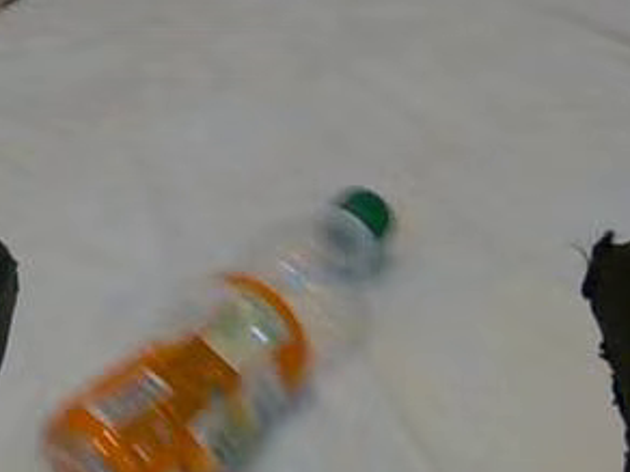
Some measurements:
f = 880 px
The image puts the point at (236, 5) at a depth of 65 centimetres.
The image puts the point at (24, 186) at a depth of 49 centimetres.
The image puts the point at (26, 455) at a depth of 35 centimetres.
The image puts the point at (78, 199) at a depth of 47 centimetres.
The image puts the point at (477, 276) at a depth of 41 centimetres.
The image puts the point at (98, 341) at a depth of 39 centimetres.
